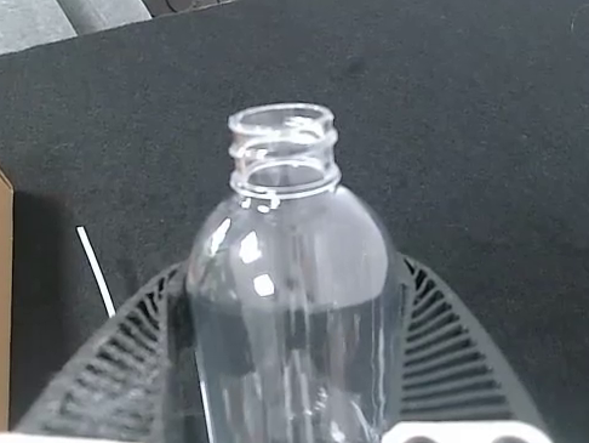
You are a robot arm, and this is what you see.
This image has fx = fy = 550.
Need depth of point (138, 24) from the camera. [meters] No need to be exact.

0.40 m

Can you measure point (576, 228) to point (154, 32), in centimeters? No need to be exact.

30 cm

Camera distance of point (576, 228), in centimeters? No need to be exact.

27 cm

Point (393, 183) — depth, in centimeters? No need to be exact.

30 cm

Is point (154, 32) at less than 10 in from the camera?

No

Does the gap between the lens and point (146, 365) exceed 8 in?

No

